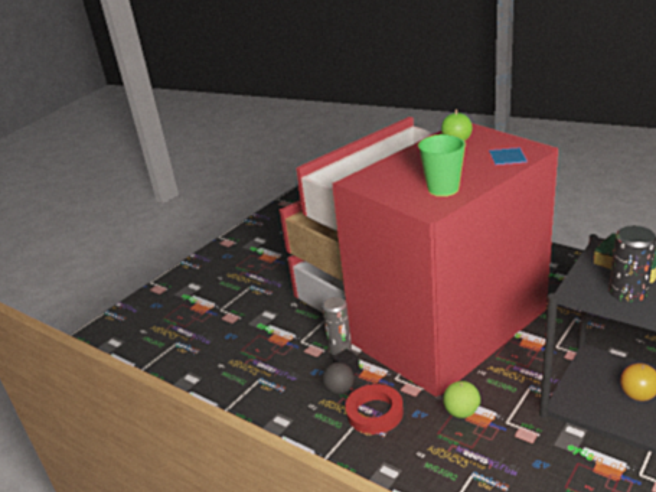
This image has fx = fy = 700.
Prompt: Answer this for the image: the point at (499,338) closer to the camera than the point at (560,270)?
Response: Yes

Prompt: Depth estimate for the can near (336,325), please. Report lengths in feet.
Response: 5.1 ft

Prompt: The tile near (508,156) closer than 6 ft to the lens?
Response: Yes

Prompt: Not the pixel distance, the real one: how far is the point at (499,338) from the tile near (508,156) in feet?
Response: 1.3 ft

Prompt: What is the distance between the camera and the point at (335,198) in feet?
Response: 4.7 ft

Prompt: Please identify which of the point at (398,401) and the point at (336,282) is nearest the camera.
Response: The point at (398,401)

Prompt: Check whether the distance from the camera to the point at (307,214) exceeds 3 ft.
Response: Yes

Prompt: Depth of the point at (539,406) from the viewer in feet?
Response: 4.5 ft

